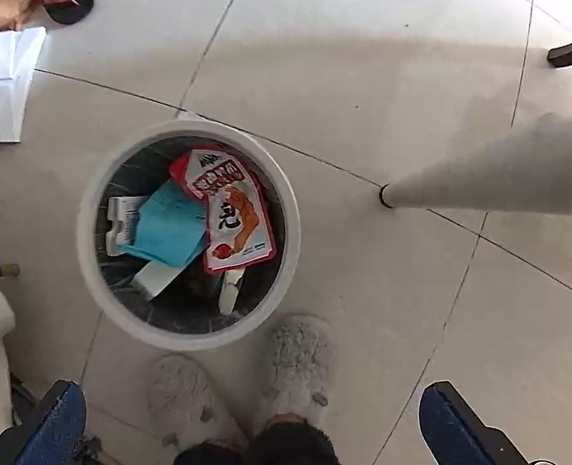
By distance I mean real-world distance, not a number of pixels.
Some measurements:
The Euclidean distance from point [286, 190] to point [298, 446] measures 34.0 centimeters.
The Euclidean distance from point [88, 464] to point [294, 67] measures 84.5 centimeters.
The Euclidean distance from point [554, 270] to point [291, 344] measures 56.2 centimeters.
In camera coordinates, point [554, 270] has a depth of 69.8 centimeters.
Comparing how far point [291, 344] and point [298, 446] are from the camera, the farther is point [291, 344].
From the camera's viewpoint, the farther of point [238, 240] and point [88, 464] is point [88, 464].
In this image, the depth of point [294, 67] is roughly 68.6 centimeters.
